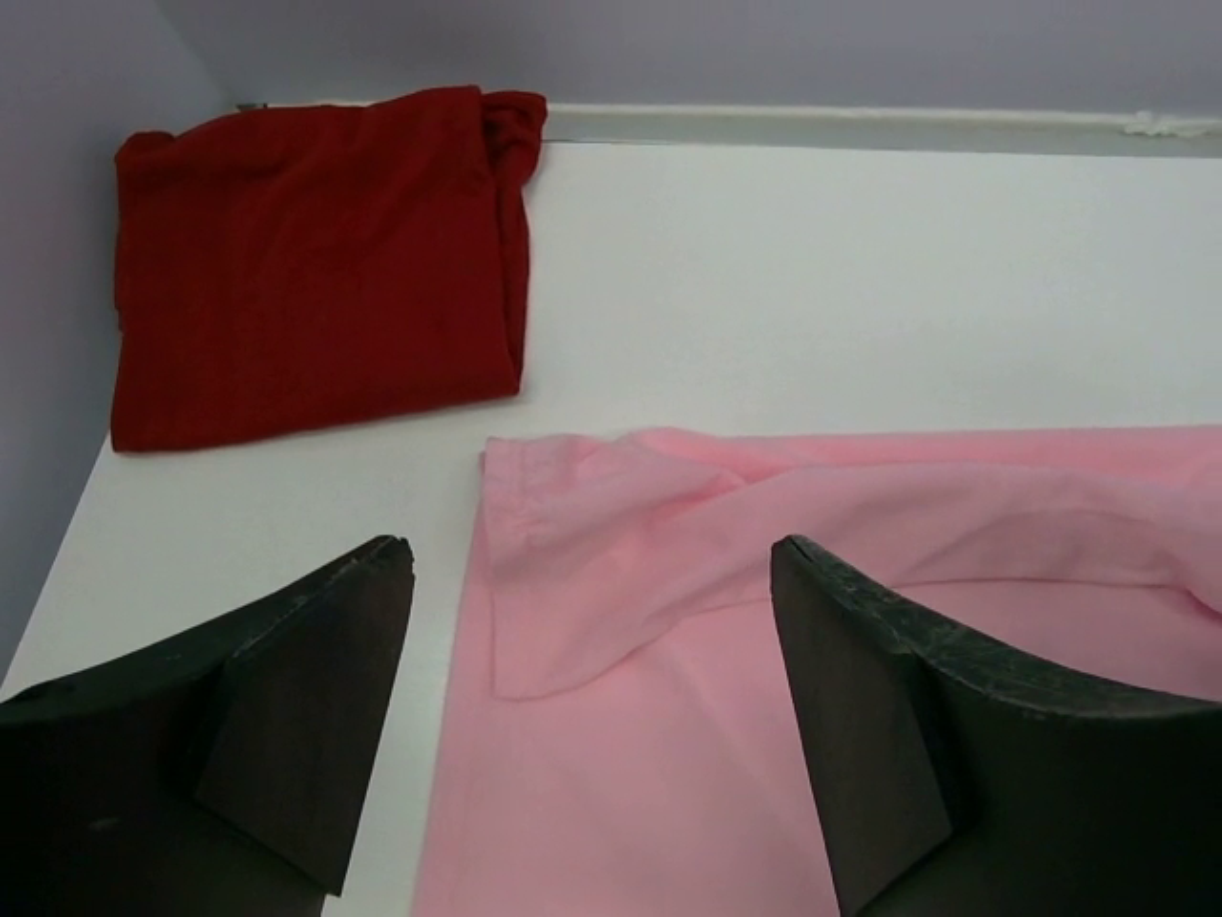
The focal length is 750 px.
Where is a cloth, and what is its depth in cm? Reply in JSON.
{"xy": [319, 262], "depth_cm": 43.5}
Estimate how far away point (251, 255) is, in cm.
44.1
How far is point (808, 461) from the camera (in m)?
0.381
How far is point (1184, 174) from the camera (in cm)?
41.8
